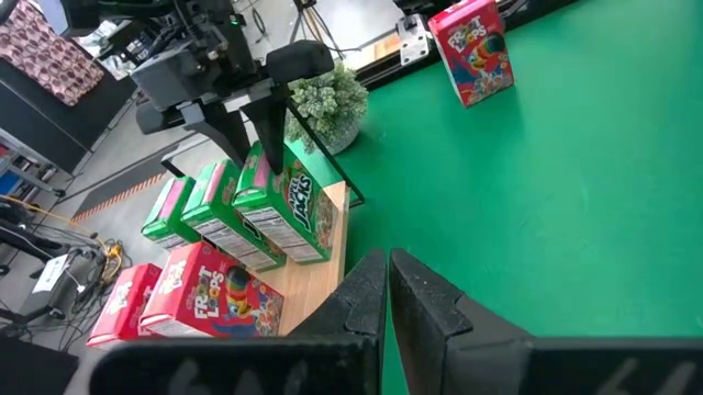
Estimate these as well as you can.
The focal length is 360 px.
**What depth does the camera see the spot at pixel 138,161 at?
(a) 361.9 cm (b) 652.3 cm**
a

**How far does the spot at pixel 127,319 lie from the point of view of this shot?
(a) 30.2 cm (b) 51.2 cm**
a

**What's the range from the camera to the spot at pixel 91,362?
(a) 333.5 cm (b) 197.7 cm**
b

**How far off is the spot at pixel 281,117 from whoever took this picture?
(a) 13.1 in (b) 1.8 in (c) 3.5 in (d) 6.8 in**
a

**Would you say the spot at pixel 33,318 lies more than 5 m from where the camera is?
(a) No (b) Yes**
a

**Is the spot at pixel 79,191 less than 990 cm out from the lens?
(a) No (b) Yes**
b

